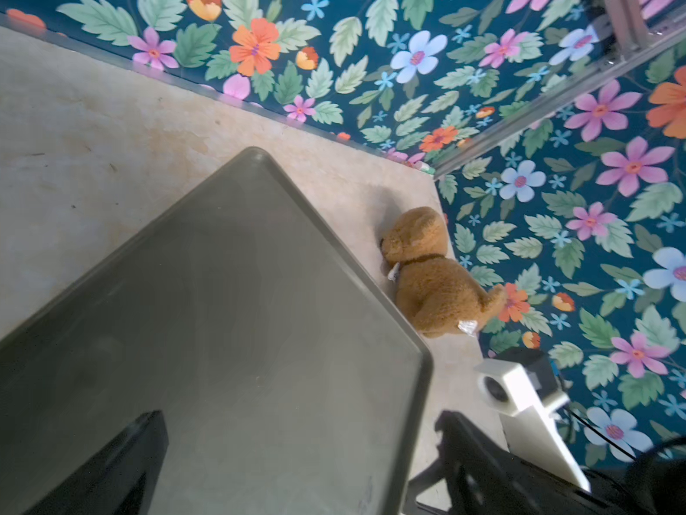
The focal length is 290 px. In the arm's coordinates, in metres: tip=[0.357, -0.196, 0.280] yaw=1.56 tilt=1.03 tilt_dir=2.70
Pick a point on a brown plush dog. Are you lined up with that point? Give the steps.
Brown plush dog: pixel (439, 299)
Spot straight below the gripper: (237, 419)
Gap right in the image ≈ 0.379 m
Gap up in the image ≈ 0.151 m
Image right, in the arm's axes = (cos(yaw), sin(yaw)) = (cos(1.56), sin(1.56)) = (0.011, 1.000)
Image up, in the arm's axes = (-sin(yaw), cos(yaw)) = (-1.000, 0.011)
Move = gap right × image right + gap up × image up = 0.379 × (0.011, 1.000) + 0.151 × (-1.000, 0.011) = (-0.147, 0.381) m
New position = tip + move = (0.357, -0.196) + (-0.147, 0.381) = (0.210, 0.185) m
Length of the move = √((-0.147)² + 0.381²) = 0.408 m
Lined up (within 0.02 m)? 0.408 ≥ 0.02, so no
